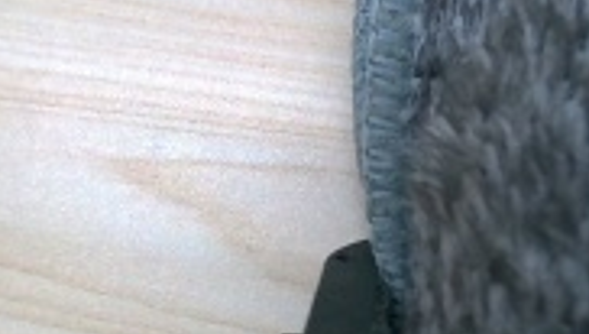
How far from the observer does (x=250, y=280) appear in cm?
12.3

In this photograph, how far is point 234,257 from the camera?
12.5 centimetres

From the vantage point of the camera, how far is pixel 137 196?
0.133 m

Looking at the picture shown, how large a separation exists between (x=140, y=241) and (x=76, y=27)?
49 millimetres

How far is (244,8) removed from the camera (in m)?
0.150

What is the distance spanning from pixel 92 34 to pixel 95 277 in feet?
0.168

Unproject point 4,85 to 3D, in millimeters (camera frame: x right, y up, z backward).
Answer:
(-54, 15, -147)

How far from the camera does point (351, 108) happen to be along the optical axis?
5.31 inches

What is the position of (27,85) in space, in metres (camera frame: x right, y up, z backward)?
(-0.050, 0.015, -0.147)

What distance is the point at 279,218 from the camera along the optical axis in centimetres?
12.7

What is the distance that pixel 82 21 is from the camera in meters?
0.152

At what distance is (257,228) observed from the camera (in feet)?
0.416

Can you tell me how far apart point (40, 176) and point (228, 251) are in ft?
0.125

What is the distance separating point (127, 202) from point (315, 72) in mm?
43

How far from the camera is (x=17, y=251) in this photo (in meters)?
0.131

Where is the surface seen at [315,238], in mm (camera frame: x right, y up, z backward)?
(4, -13, -125)
